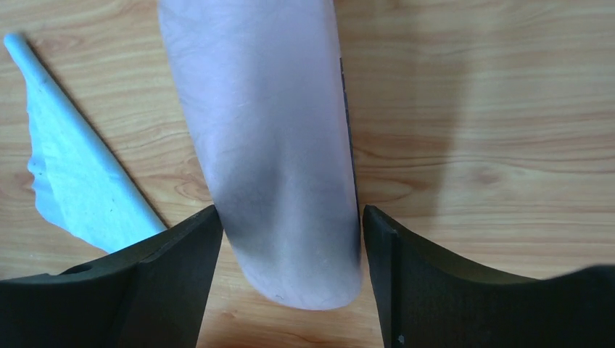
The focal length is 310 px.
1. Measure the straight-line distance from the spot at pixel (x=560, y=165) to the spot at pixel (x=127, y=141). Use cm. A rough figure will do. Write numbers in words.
twenty-one centimetres
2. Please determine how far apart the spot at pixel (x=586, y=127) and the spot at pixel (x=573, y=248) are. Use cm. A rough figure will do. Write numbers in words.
six centimetres
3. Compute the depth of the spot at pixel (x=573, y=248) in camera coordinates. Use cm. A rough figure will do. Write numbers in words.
fourteen centimetres
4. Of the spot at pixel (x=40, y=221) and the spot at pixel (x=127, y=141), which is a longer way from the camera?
the spot at pixel (x=40, y=221)
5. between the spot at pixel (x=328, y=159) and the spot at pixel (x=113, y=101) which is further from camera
the spot at pixel (x=113, y=101)
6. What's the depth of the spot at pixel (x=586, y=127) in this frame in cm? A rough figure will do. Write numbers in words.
twelve centimetres
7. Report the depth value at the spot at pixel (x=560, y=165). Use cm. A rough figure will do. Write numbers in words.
thirteen centimetres
